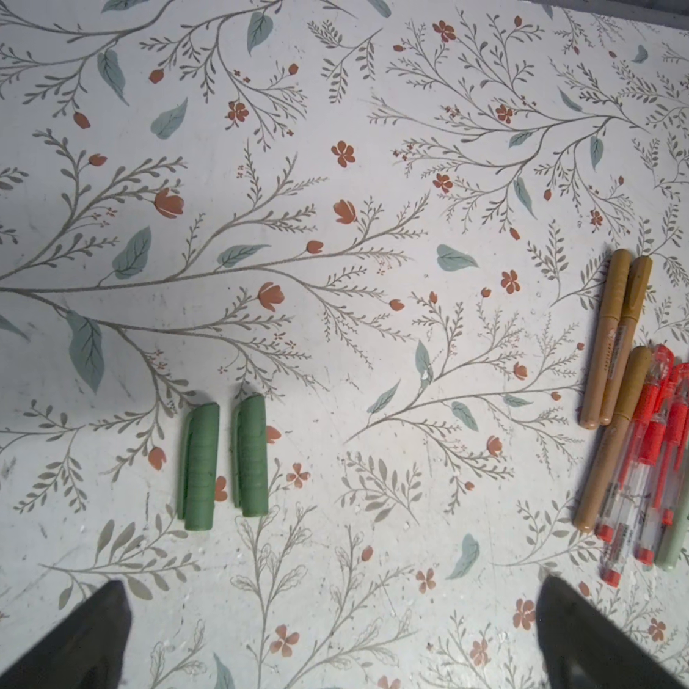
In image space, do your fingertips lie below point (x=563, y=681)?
No
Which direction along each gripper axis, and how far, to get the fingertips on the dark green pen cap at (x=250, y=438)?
Left 4.0 centimetres, down 3.7 centimetres, forward 10.9 centimetres
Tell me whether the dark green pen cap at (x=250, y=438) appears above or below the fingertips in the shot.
Above
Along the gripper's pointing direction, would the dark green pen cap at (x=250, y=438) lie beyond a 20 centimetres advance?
No
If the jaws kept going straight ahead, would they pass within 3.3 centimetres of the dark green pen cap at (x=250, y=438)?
No
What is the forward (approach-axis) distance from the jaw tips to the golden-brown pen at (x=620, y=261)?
Around 24.6 centimetres
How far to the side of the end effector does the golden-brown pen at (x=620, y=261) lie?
Right 21.9 centimetres
